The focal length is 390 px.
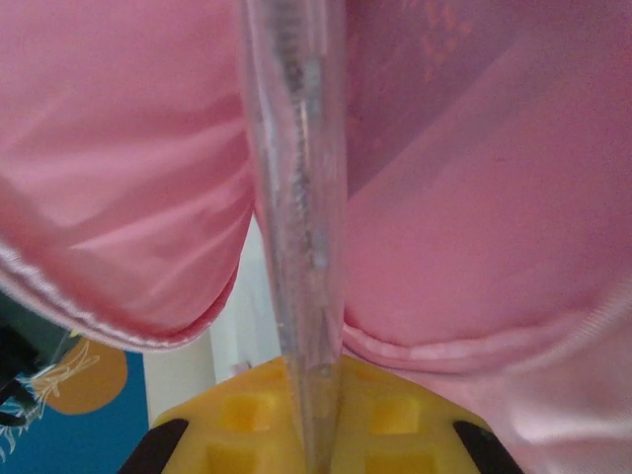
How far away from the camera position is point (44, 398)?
0.71 metres

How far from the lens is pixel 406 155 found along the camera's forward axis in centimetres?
18.0

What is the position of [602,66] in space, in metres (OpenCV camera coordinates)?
(0.088, -0.051, 0.116)

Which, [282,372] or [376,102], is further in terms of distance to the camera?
[376,102]

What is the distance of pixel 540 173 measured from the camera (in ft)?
0.45

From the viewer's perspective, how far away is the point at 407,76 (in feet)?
0.56

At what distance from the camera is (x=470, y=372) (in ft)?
0.55

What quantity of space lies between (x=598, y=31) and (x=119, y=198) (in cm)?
16.7

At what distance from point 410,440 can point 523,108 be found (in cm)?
12.3

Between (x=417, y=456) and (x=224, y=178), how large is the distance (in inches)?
6.07

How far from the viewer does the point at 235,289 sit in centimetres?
63.7

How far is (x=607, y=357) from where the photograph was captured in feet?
0.41

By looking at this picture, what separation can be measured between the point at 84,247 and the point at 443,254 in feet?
0.47

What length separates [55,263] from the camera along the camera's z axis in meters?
0.13

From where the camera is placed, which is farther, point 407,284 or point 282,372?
point 407,284

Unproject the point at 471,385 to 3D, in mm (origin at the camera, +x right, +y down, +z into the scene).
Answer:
(70, 67, 171)

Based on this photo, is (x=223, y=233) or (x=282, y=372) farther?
(x=223, y=233)

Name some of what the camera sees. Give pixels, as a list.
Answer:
- clear plastic bag [297,188]
